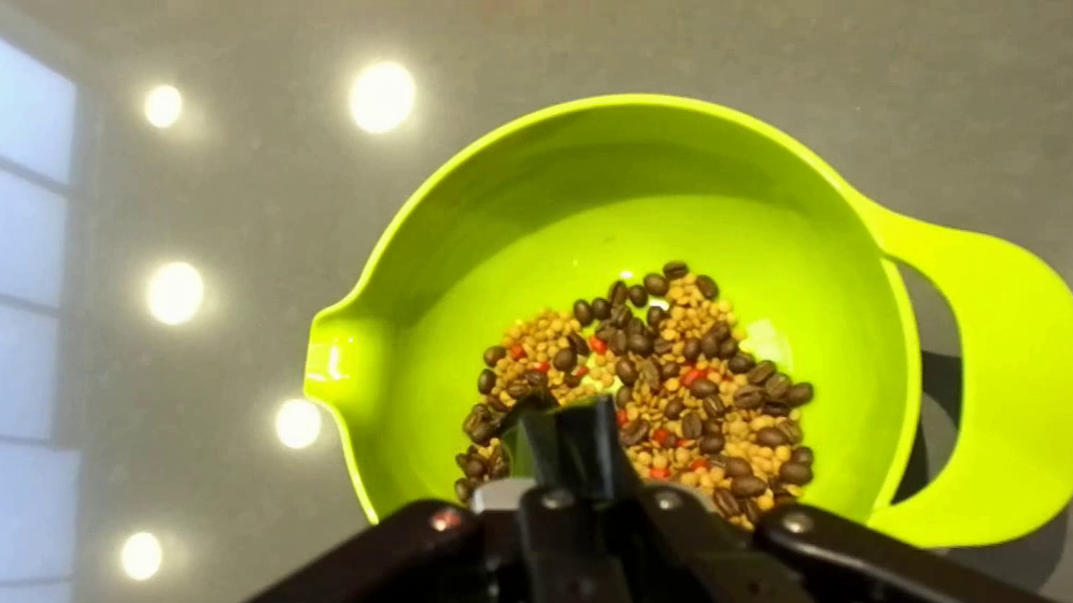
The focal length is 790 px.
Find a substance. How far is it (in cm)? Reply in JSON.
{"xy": [710, 436], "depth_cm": 30.0}
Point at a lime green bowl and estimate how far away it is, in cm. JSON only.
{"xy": [629, 181], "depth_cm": 30.8}
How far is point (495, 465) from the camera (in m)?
0.341
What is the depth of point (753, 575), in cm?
10.0
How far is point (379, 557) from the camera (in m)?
0.109
